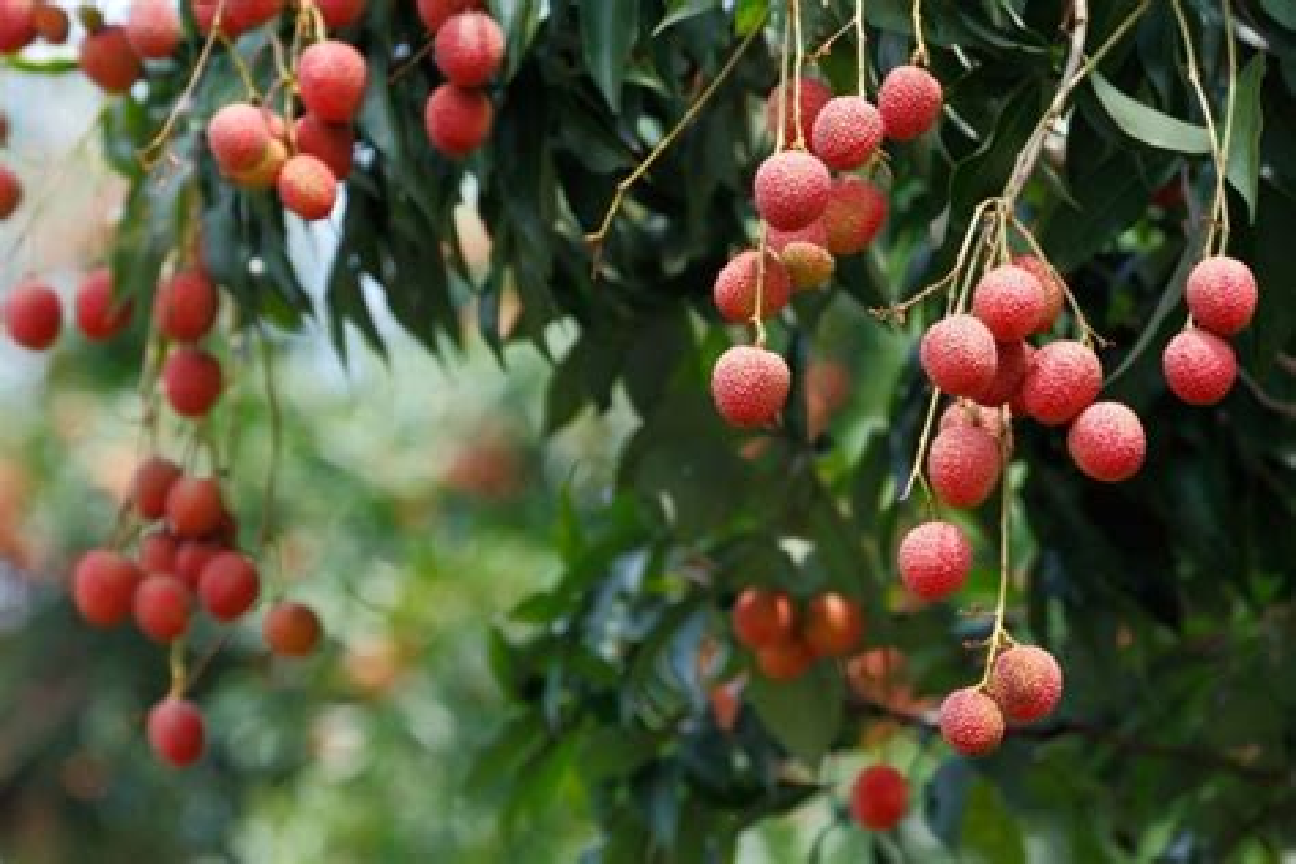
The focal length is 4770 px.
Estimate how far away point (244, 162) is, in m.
2.17
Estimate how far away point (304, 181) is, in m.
2.14
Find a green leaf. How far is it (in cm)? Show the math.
Position in the image: (1149, 121)
Endpoints: (1095, 91), (1209, 151)
Span in pixels = √((1209 - 1095)² + (151 - 91)²) = 129 px
Actual span ≈ 5.3 cm
Distance = focal length · actual span / span in pixels = 4770 · 5.3 / 129 = 196.0 cm
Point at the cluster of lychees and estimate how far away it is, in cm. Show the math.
Position in the image: (807, 217)
Endpoints: (720, 414), (900, 66)
Span in pixels = √((900 - 720)² + (414 - 66)²) = 392 px
Actual span ≈ 15.4 cm
Distance = focal length · actual span / span in pixels = 4770 · 15.4 / 392 = 187.4 cm
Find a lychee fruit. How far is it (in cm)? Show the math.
Position in the image: (1062, 381)
Endpoints: (1034, 419), (1086, 345)
Span in pixels = √((1086 - 1034)² + (419 - 345)²) = 90 px
Actual span ≈ 3.4 cm
Distance = focal length · actual span / span in pixels = 4770 · 3.4 / 90 = 180.2 cm
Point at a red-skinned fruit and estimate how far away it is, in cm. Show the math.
Position in the image: (750, 386)
Endpoints: (742, 427), (758, 348)
Span in pixels = √((758 - 742)² + (427 - 348)²) = 81 px
Actual span ≈ 3.1 cm
Distance = focal length · actual span / span in pixels = 4770 · 3.1 / 81 = 182.6 cm
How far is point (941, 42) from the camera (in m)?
2.00
